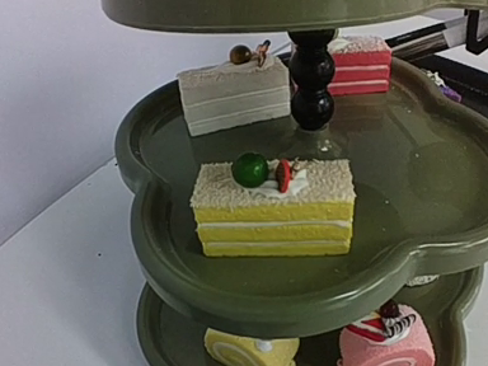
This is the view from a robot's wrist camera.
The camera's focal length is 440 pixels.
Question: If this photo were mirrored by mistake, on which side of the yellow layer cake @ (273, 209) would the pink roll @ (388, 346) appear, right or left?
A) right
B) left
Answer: B) left

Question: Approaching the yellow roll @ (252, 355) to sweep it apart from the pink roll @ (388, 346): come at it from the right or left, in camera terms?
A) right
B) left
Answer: A) right

